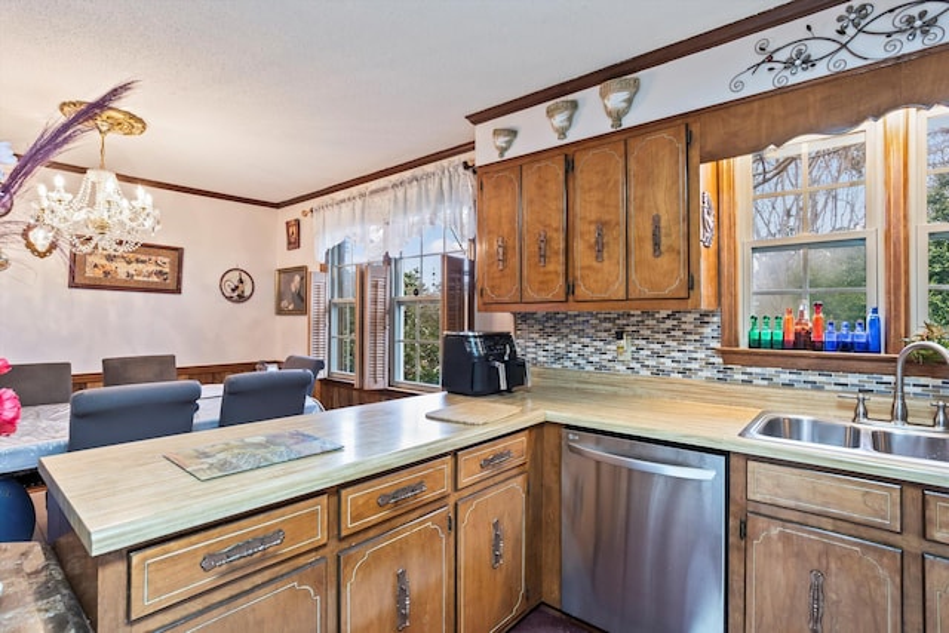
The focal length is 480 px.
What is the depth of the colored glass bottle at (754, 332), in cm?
214.1
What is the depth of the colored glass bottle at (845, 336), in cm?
194.0
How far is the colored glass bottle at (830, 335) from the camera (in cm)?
196.8
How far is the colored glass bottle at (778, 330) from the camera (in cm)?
208.4
